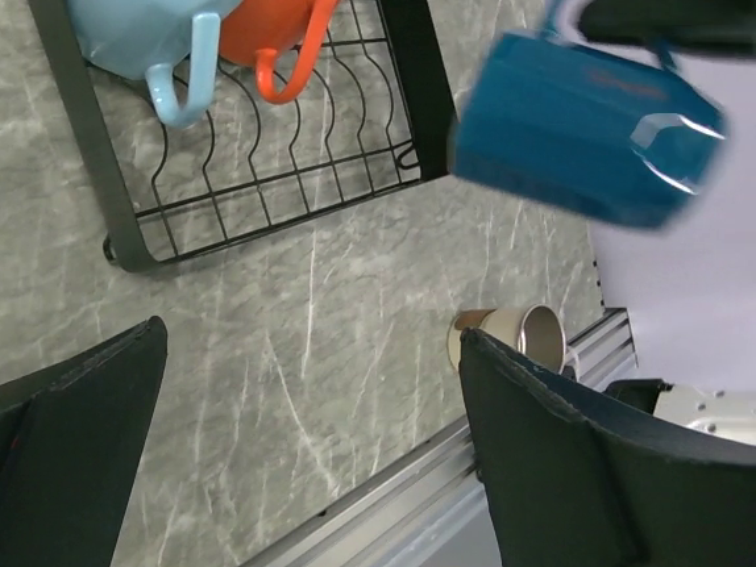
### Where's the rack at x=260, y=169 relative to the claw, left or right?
I'd say left.

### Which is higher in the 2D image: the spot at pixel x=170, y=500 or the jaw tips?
In the 2D image, the jaw tips appear higher than the spot at pixel x=170, y=500.

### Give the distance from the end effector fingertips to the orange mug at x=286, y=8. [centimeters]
My estimate: 22.7cm.

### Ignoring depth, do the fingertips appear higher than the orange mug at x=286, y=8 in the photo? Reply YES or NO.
NO.

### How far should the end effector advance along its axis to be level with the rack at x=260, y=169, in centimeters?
Roughly 22.4cm.

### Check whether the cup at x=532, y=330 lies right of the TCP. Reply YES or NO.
YES

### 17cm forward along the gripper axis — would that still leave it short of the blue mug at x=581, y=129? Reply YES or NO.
NO

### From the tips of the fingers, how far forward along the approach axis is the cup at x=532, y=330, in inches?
7.6in along the approach axis.

